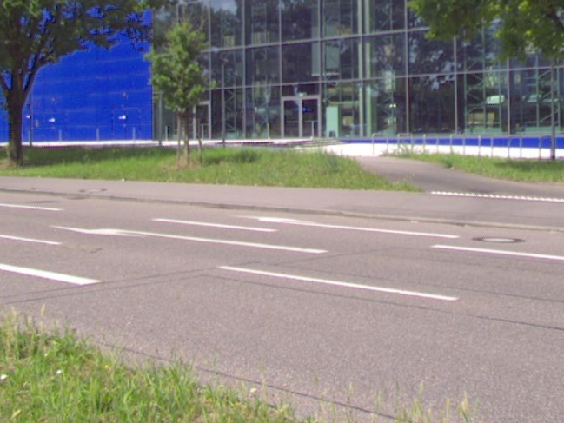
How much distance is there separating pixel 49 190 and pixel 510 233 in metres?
15.0

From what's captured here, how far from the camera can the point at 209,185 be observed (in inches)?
973

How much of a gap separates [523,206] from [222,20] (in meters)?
53.1

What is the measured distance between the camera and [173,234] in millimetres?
13363

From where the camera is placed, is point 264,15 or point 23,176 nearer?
point 23,176

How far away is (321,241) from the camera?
41.1 feet

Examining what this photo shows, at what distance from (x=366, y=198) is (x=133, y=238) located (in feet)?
26.7

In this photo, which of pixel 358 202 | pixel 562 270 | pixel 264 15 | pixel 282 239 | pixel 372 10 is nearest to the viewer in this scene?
pixel 562 270

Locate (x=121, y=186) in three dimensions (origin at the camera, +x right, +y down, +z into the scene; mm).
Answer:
(-4726, -730, 25596)

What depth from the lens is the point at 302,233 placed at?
1387 cm

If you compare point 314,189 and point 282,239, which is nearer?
point 282,239

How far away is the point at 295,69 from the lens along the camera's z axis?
61708mm

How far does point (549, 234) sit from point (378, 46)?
42.7 m

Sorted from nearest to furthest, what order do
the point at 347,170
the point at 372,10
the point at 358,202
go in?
the point at 358,202
the point at 347,170
the point at 372,10

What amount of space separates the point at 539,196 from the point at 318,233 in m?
7.23

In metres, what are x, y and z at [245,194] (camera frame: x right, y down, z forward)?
(-0.90, -0.44, 21.88)

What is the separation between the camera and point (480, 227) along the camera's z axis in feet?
50.1

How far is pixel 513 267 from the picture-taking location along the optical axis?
9.80 m

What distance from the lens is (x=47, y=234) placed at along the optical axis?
43.1 feet

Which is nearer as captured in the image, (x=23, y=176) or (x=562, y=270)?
(x=562, y=270)

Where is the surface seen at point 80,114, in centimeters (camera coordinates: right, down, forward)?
(-1350, -637, 5802)

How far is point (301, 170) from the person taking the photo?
26989 mm

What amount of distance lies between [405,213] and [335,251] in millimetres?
6268
